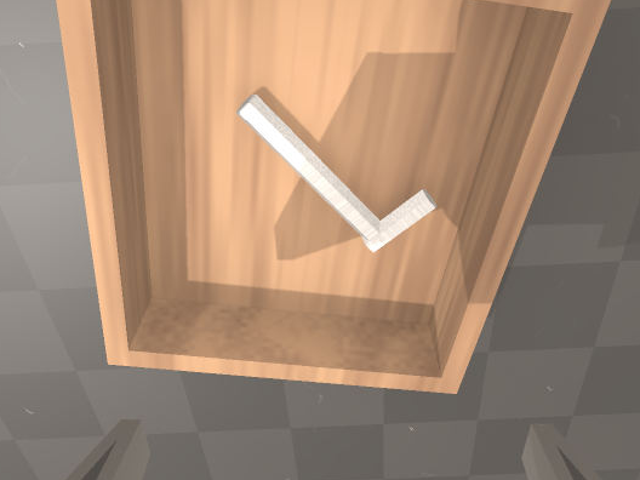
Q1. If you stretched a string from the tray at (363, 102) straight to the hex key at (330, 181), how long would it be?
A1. Roughly 2.0 centimetres.

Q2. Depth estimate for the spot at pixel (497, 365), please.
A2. Roughly 17.4 centimetres.

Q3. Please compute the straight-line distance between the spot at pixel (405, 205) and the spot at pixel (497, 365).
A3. Roughly 7.5 centimetres.

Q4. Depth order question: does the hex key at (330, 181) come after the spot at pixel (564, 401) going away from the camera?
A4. No.

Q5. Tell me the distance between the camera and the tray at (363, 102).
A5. Roughly 12.3 centimetres.

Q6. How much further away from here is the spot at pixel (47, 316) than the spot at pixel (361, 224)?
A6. Roughly 2.9 centimetres.

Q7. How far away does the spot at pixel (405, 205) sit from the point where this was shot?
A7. Roughly 13.3 centimetres.

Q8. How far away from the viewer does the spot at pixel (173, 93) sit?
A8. Roughly 12.2 centimetres.

